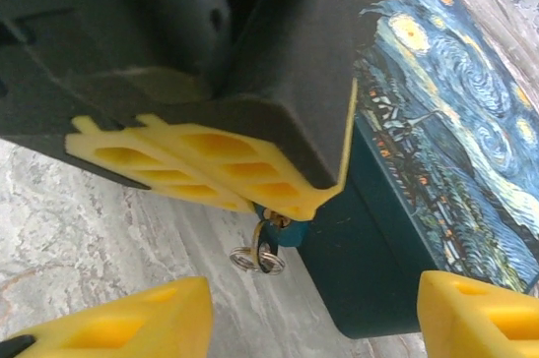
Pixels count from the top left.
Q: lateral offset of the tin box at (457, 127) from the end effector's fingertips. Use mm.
60 mm to the right, more or less.
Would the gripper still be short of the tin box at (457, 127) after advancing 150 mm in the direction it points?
No
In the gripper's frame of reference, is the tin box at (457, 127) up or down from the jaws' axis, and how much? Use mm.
Move 11 mm up.
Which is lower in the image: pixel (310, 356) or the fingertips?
In the image, pixel (310, 356) appears lower than the fingertips.
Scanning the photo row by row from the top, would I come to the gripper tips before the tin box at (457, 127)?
No.
